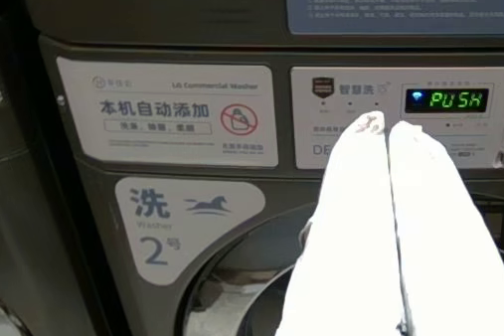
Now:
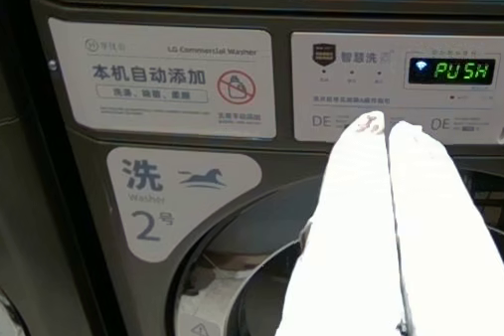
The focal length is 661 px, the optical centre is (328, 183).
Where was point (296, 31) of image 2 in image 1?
[296, 66]
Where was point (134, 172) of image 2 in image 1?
[142, 200]
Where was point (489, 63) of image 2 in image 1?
[483, 92]
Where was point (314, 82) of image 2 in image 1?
[314, 113]
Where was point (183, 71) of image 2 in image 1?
[187, 105]
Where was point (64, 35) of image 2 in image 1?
[71, 73]
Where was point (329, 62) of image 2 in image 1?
[328, 94]
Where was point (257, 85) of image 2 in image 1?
[259, 117]
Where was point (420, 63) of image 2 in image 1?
[415, 93]
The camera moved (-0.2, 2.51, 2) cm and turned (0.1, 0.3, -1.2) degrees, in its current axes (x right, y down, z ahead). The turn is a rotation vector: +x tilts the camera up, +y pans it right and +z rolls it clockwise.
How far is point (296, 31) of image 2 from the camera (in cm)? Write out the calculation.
Match in image 1: (296, 66)
Lens distortion: small
Without the rotation = (296, 66) rotated by (-0.1, -0.3, 1.2) degrees = (295, 66)
Disparity in y = 66 - 31 = 35 px
Pixels from centre = 66 - 183 = -117 px
Depth = (focal length × move down - pixels from centre × move ahead) / disparity = (661 × 2.51 - (-117) × 2) / 35 = (1659.11 - (-234)) / 35 = 1893.11 / 35 = 54.1 cm
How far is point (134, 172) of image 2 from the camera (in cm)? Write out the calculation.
Match in image 1: (142, 200)
Lens distortion: small
Without the rotation = (142, 200) rotated by (-0.1, -0.3, 1.2) degrees = (138, 197)
Disparity in y = 197 - 172 = 25 px
Pixels from centre = 197 - 183 = 14 px
Depth = (focal length × move down - pixels from centre × move ahead) / disparity = (661 × 2.51 - 14 × 2) / 25 = (1659.11 - 28) / 25 = 1631.11 / 25 = 65.2 cm
